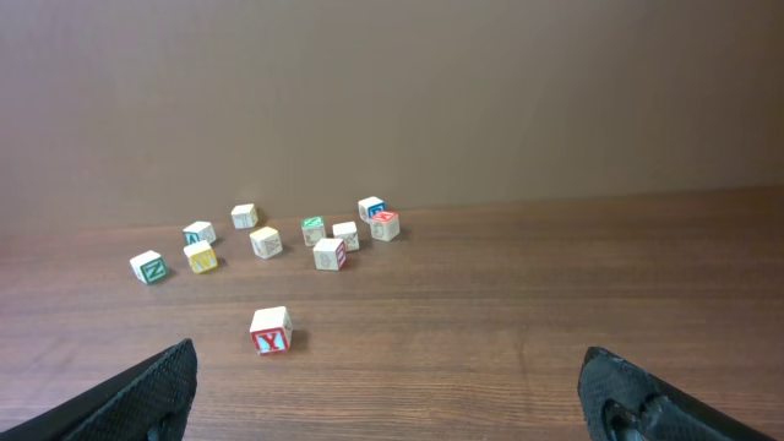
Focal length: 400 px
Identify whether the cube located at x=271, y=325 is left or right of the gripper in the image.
Left
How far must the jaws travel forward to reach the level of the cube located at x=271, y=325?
22.0 cm
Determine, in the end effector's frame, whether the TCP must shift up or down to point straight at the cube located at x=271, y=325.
Down
